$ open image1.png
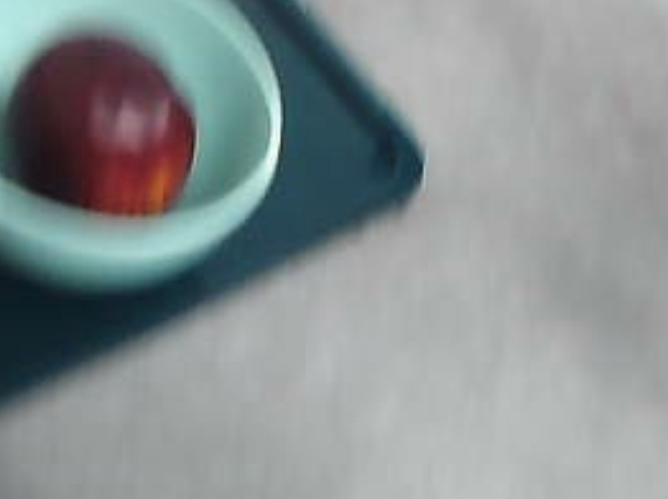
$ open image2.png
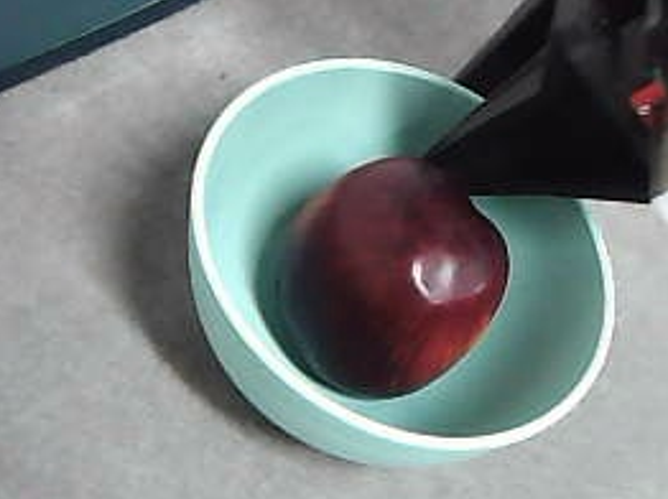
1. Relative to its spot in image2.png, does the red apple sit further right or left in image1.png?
Left
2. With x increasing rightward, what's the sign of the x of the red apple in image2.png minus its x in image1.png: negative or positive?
Positive
